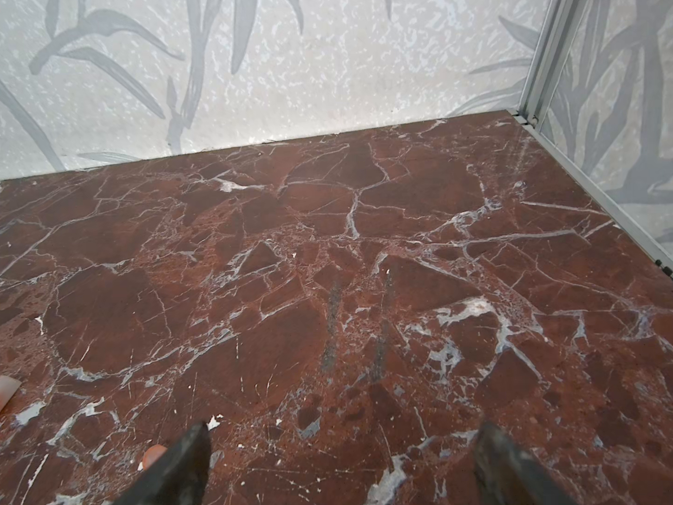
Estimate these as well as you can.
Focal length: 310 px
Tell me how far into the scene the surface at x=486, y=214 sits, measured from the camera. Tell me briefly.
The camera sees the surface at x=486, y=214 at a depth of 35.5 cm.
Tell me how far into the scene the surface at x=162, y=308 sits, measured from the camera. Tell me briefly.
The camera sees the surface at x=162, y=308 at a depth of 31.3 cm.
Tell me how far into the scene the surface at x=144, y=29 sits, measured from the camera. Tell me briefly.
The camera sees the surface at x=144, y=29 at a depth of 43.3 cm.
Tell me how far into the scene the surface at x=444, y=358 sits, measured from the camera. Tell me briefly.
The camera sees the surface at x=444, y=358 at a depth of 25.3 cm.
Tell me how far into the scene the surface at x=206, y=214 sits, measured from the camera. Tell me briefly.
The camera sees the surface at x=206, y=214 at a depth of 40.3 cm.
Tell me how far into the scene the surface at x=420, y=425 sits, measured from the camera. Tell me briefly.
The camera sees the surface at x=420, y=425 at a depth of 22.3 cm.
